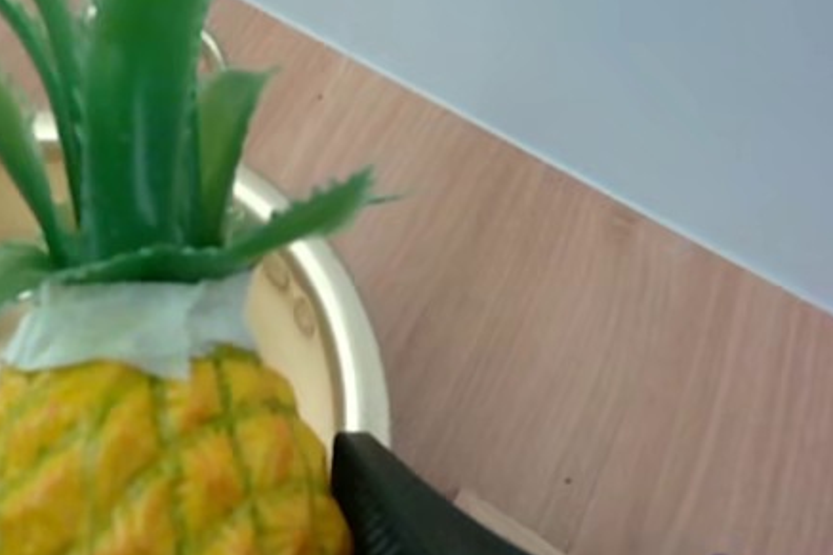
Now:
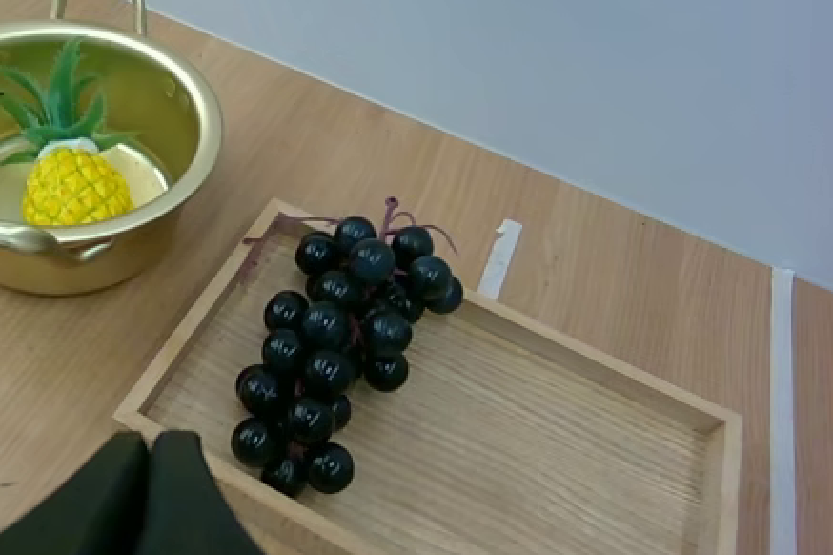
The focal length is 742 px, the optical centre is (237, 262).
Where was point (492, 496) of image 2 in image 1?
out of view
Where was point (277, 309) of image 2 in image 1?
out of view
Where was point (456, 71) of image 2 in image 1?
[813, 192]
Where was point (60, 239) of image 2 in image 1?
out of view
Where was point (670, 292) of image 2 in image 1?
out of view
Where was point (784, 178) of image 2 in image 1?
out of view
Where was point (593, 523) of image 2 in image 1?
out of view
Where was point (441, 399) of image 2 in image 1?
out of view
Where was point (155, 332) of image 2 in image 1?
out of view
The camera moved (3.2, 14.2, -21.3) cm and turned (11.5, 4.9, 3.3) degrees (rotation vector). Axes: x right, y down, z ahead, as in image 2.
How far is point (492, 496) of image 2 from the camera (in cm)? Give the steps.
Match in image 1: out of view, so can't triangulate
Depth by eye: about 33.5 cm
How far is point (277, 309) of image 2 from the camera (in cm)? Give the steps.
Match in image 1: out of view, so can't triangulate
Depth by eye: about 34.0 cm
